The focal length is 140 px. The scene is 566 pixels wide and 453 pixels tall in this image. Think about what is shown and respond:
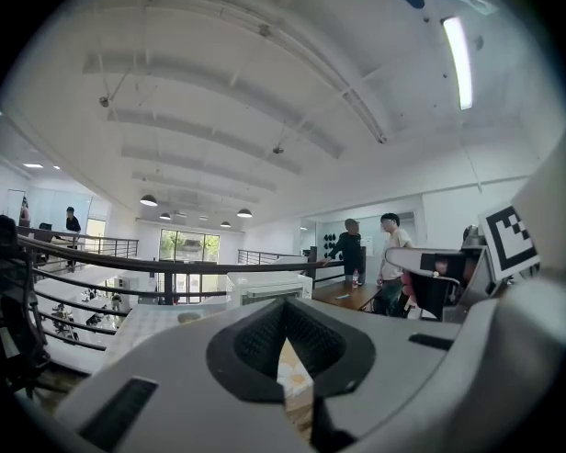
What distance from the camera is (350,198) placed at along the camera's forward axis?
9.477 feet

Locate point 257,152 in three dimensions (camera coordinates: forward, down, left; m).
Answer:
(3.364, -1.971, 0.666)

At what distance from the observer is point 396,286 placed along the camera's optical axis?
1264mm

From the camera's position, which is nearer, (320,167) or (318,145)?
(318,145)

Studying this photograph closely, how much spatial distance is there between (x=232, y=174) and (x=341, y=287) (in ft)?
14.159

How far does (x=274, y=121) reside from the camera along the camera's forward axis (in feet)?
7.874

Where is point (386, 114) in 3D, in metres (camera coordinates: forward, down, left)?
(1.568, -1.838, -1.691)

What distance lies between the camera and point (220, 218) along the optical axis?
623.2 centimetres

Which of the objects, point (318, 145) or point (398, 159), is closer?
point (398, 159)

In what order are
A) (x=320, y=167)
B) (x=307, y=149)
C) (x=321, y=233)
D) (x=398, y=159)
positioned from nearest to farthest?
(x=398, y=159)
(x=307, y=149)
(x=320, y=167)
(x=321, y=233)

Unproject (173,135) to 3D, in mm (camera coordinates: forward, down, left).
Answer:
(2421, -2176, 2614)

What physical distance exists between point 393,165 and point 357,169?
808 mm

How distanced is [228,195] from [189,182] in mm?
1526

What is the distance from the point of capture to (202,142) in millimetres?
2844

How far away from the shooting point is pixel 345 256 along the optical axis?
6.735 feet

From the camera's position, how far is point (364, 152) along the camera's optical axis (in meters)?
2.645

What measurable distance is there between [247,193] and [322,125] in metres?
3.803

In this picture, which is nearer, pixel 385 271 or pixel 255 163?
pixel 385 271

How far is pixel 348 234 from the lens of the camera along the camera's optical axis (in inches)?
81.42

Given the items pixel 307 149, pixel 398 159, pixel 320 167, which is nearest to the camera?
pixel 398 159

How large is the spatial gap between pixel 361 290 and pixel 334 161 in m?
3.171

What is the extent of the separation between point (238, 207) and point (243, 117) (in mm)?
4296

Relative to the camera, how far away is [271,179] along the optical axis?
4648 mm
